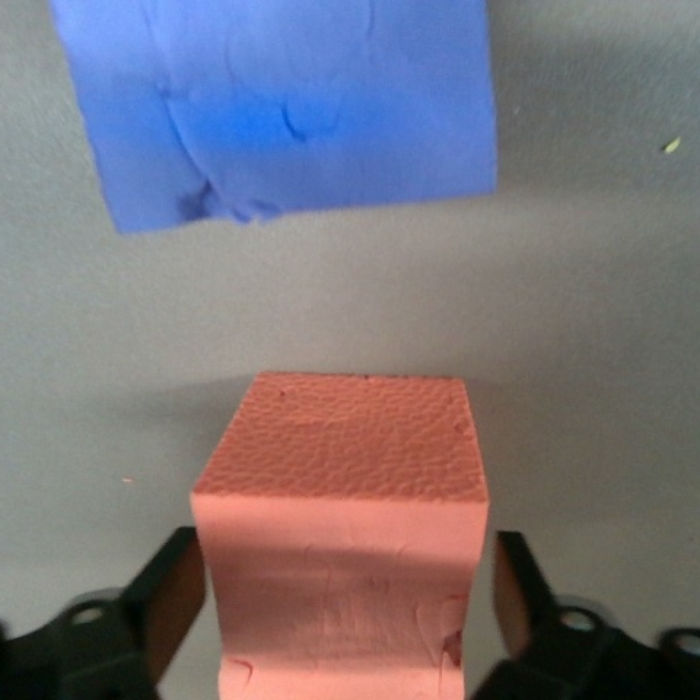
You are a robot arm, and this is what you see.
**In the gripper's frame of reference, is the orange block up or down from the jaws' axis, and how much (cm)?**
up 3.9

